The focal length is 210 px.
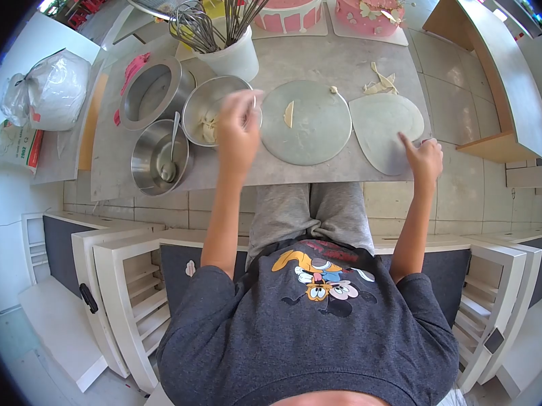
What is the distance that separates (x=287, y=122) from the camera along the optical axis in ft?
1.32

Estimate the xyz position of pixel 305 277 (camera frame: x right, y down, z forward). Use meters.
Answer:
(0.048, 0.106, 0.280)

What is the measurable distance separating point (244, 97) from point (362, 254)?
33.9cm

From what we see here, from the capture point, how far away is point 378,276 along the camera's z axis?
0.945 ft

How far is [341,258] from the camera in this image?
0.36 m

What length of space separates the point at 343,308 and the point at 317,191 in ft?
1.07

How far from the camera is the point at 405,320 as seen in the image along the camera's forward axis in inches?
6.67

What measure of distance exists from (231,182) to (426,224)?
13.39 inches

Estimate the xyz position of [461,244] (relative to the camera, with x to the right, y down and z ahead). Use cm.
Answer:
(75.7, 16.2, 56.1)

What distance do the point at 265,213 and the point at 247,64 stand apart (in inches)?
12.96

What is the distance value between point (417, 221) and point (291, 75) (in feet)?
1.30

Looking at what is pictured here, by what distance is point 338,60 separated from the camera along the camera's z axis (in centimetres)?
38.0

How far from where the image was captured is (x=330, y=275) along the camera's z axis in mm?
290

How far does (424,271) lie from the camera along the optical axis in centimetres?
53.8

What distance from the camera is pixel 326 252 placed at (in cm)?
37.3

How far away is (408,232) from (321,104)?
1.008 ft

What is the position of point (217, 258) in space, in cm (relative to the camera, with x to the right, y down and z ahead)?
(-9.2, 9.4, 34.0)

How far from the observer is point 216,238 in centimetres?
32.8
